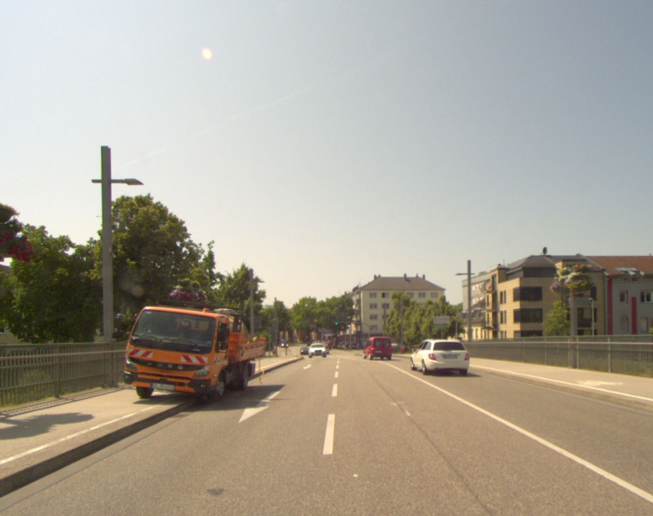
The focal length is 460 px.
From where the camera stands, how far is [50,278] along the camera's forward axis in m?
42.3

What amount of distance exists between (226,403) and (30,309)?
3851cm

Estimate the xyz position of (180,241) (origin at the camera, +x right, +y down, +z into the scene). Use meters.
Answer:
(-12.78, -1.22, 42.96)

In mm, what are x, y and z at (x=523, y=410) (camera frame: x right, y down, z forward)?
(4304, 3283, 9230)

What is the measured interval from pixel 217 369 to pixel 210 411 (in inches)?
38.0

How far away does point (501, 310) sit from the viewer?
198 feet

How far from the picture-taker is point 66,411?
997 cm

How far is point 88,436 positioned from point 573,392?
1118 centimetres

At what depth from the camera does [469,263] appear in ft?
107

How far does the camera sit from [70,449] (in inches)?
255

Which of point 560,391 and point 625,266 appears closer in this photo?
point 560,391

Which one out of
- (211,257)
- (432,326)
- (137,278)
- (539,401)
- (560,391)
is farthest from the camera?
(211,257)

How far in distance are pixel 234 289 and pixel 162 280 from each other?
6584 millimetres

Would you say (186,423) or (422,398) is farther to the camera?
(422,398)

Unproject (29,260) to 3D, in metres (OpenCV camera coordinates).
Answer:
(-5.87, 0.13, 9.77)

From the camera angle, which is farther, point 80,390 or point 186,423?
point 80,390

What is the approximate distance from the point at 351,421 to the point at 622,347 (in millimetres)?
10586

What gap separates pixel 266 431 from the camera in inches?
304

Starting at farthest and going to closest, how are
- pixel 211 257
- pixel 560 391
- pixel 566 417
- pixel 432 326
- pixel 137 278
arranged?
pixel 211 257
pixel 432 326
pixel 137 278
pixel 560 391
pixel 566 417

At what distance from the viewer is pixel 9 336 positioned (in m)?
58.4

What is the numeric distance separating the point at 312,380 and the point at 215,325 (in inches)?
290

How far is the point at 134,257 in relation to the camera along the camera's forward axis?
1746 inches

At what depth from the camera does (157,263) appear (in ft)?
143
